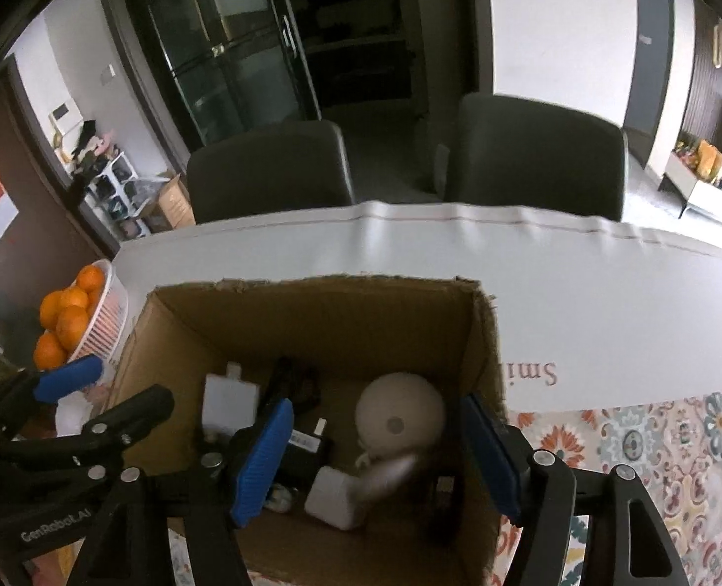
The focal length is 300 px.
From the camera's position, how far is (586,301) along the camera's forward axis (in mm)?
284

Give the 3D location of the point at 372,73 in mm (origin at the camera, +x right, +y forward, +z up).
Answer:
(78, 2314, 2068)

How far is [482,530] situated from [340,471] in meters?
0.16

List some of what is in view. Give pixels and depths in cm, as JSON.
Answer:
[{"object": "cardboard box", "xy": [485, 354], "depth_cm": 13.0}]

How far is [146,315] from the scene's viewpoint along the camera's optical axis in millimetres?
187

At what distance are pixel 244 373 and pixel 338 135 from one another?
14.69 inches

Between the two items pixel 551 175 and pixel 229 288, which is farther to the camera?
pixel 551 175

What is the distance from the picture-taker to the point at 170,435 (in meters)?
0.20

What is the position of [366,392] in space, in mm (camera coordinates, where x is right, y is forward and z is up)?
(4, 233, -79)

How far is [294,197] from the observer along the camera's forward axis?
19.80 inches

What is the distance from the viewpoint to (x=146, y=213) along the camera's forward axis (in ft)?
4.35

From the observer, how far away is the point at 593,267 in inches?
12.18

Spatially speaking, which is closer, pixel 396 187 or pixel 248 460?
pixel 248 460

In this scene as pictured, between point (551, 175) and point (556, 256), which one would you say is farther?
point (551, 175)

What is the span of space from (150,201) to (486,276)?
169.3 cm

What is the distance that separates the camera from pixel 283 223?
1.529 feet

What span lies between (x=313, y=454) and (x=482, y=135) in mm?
575

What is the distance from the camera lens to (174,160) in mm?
1310
